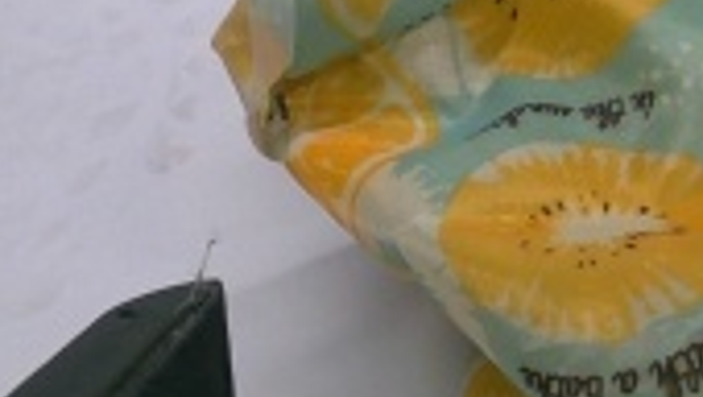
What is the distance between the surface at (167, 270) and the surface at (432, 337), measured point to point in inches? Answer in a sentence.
Taking depth into account, the surface at (167, 270) and the surface at (432, 337) are 4.8 inches apart.

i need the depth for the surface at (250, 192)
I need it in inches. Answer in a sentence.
The surface at (250, 192) lies at roughly 12.9 inches from the camera.

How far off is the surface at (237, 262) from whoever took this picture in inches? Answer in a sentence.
Seen from the camera, the surface at (237, 262) lies at a depth of 12.0 inches.

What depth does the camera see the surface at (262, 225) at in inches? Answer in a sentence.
The surface at (262, 225) is at a depth of 12.3 inches.

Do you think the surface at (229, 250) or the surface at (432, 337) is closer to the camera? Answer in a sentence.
Checking the surface at (229, 250) against the surface at (432, 337), the one with less depth is the surface at (432, 337).

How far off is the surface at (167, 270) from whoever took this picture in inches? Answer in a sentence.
Relative to the camera, the surface at (167, 270) sits at a depth of 12.7 inches.

